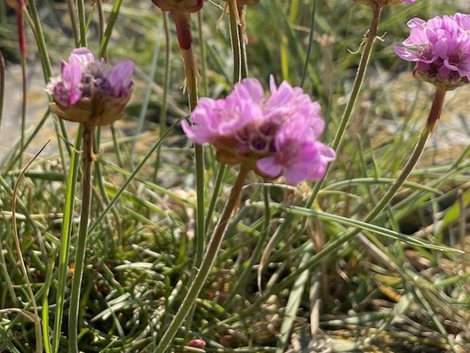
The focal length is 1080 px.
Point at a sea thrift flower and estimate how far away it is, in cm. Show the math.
Pixel: (264, 131)
Edges: (193, 110), (333, 152)
Size in the image = √((333 - 193)² + (152 - 110)²) = 146 px
Real size ≈ 2.3 cm
Depth = focal length · real size / size in the image = 1080 · 2.3 / 146 = 17.0 cm
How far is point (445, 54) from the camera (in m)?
0.212
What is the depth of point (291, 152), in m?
0.171
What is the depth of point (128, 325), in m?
0.259
